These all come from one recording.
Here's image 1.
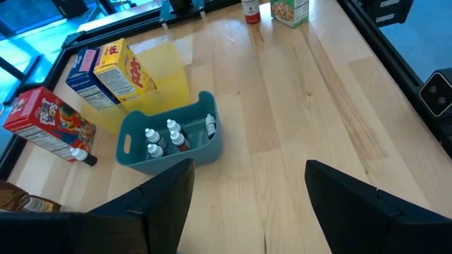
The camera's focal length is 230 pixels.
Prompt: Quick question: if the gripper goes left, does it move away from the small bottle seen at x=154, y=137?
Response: No

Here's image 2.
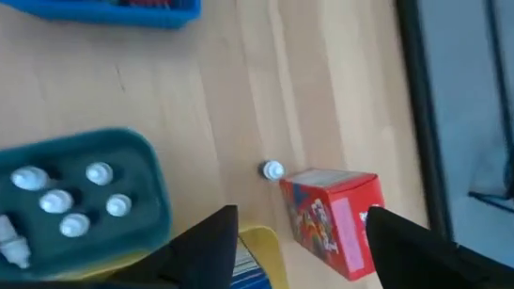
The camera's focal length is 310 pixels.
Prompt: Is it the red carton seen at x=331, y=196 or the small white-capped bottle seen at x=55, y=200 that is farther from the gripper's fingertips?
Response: The small white-capped bottle

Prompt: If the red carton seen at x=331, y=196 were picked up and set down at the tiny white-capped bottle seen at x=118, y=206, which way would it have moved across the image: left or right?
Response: Left

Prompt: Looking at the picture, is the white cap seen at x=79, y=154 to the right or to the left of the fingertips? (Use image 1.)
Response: Left

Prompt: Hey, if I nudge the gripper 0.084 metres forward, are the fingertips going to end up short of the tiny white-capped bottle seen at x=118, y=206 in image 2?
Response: Yes

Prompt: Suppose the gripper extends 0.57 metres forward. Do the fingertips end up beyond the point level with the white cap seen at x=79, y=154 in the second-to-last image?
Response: Yes

